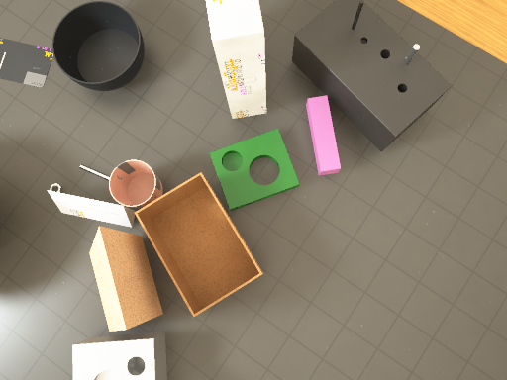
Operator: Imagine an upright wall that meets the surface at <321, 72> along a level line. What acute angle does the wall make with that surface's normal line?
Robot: About 90 degrees
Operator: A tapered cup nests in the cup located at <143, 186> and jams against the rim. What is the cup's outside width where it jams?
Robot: About 5.1 centimeters
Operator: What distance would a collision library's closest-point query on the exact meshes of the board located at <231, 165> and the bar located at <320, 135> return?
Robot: About 2.7 centimeters
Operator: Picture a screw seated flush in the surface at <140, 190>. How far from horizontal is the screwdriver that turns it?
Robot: About 90 degrees
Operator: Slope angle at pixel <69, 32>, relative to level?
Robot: About 80 degrees
